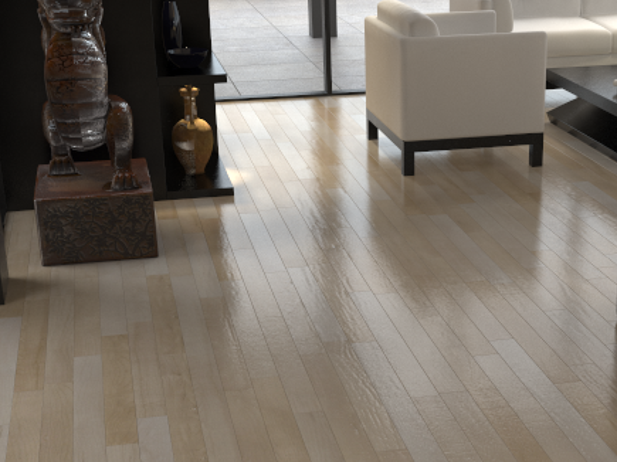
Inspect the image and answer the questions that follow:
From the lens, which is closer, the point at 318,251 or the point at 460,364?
the point at 460,364

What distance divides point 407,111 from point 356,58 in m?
2.50

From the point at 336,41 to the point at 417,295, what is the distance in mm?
4445

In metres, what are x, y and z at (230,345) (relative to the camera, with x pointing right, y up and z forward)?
(-0.29, -0.43, 4.67)

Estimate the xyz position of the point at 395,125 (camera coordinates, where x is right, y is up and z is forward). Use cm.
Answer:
(49, 58, 708)

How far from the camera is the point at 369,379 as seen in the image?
432 cm

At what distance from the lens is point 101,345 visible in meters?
4.73

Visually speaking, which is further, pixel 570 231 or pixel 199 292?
pixel 570 231

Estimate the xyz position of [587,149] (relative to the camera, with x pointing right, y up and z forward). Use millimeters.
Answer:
(1666, 484, 7473)

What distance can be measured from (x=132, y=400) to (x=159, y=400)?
0.30ft

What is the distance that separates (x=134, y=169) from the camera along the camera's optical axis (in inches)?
238

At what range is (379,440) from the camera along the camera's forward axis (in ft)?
12.6

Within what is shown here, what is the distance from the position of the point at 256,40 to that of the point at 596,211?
12.1 feet

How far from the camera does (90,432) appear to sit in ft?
13.1

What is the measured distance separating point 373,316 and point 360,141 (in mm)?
3092

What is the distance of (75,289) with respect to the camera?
210 inches

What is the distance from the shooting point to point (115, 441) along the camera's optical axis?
12.9 feet

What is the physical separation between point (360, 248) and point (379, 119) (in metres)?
1.92

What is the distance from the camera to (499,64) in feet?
22.6

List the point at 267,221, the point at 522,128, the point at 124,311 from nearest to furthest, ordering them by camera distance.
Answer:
the point at 124,311 < the point at 267,221 < the point at 522,128

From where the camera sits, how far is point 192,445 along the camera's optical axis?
3869 mm

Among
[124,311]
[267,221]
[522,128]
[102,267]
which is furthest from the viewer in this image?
[522,128]

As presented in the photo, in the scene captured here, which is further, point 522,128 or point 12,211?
point 522,128
